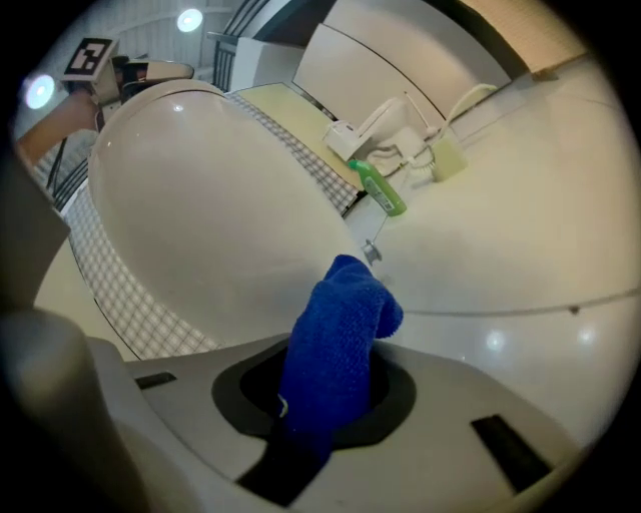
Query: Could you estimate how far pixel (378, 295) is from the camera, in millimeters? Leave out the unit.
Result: 82
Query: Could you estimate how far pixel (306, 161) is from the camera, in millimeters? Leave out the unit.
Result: 1058
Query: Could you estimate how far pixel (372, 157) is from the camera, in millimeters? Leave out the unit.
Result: 1105
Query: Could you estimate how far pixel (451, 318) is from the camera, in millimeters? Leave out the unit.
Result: 130
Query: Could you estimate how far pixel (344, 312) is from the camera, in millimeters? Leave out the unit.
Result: 72
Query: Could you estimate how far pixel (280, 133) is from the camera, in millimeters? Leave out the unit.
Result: 1007
